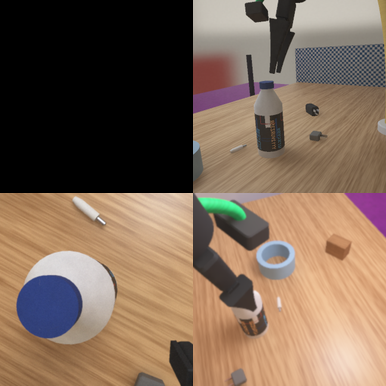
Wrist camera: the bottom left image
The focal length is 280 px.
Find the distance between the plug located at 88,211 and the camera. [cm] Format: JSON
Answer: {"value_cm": 27.3}
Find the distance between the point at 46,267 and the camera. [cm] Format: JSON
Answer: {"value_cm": 16.1}
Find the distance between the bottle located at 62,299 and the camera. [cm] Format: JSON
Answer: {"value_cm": 12.9}
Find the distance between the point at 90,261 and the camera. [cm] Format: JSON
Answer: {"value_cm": 17.1}
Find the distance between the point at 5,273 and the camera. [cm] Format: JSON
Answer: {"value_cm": 29.4}
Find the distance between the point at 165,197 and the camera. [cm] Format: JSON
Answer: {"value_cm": 27.5}
